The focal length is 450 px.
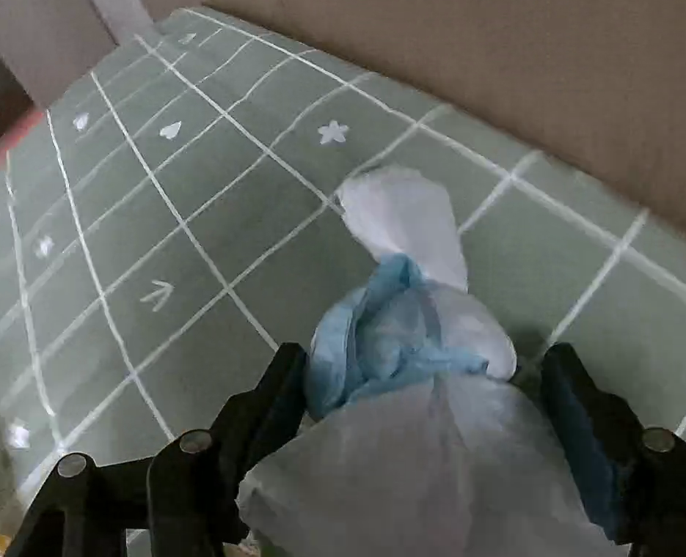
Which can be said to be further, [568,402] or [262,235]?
[262,235]

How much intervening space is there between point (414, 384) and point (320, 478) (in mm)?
29

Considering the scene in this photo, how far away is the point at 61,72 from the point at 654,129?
780 mm

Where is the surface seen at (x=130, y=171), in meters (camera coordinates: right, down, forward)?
(-0.118, -0.054, 0.223)

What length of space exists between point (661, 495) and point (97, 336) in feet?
0.647

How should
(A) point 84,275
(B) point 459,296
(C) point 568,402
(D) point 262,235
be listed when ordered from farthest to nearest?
(A) point 84,275
(D) point 262,235
(B) point 459,296
(C) point 568,402

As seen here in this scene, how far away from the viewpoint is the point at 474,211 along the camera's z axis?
5.80 inches

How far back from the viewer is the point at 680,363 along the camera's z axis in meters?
0.101

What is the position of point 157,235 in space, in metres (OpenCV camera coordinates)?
(-0.084, -0.017, 0.191)

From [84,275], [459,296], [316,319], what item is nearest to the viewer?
[459,296]

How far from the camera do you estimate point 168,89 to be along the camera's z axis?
0.256 metres

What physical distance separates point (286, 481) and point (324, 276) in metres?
0.080

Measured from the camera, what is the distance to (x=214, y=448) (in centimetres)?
8.2

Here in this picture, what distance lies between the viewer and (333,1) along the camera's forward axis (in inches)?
7.13

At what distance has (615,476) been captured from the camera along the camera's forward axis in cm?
6.3

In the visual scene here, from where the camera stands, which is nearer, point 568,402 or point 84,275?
point 568,402

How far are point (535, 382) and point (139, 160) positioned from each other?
22.0 centimetres

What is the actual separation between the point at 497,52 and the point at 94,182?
0.732ft

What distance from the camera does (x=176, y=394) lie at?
15.0 centimetres

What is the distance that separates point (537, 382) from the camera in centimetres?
11.5

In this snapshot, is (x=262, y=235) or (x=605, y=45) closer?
(x=605, y=45)

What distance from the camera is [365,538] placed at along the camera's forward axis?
0.261 feet

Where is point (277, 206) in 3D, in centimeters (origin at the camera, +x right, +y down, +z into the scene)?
(-2.6, -2.8, 17.6)
